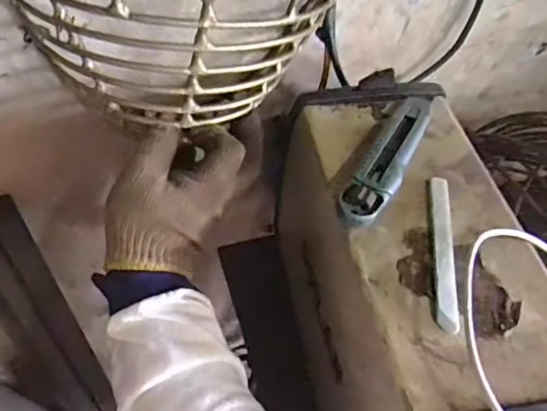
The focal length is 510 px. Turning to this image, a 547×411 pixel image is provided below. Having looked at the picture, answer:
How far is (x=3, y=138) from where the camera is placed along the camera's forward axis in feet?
1.545

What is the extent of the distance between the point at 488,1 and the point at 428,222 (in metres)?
0.275

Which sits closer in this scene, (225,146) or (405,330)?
(405,330)

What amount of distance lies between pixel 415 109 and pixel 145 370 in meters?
0.288

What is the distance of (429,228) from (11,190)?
1.359 ft

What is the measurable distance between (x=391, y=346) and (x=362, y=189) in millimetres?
103

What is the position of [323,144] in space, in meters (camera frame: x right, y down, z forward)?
(0.040, -0.049, 0.406)

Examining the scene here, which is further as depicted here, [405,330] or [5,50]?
[5,50]

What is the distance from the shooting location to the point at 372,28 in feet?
1.626

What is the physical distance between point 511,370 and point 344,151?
0.625 ft

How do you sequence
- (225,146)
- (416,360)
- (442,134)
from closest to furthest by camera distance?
(416,360)
(225,146)
(442,134)

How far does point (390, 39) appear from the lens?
51.1 centimetres

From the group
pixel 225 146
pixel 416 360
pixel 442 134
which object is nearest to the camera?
pixel 416 360

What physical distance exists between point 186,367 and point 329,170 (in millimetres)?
177

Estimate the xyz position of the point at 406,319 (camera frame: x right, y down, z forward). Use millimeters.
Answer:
(83, 71, 321)

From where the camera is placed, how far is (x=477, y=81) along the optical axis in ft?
1.930

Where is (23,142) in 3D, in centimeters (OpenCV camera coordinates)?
(-24.4, -6.1, 48.2)

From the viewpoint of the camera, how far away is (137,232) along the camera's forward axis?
14.27 inches

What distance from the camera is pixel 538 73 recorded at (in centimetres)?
61.6

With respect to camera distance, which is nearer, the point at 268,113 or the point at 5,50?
the point at 5,50

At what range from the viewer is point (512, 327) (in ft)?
1.048

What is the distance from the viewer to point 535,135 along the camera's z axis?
1.935 ft

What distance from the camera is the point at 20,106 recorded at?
452 mm
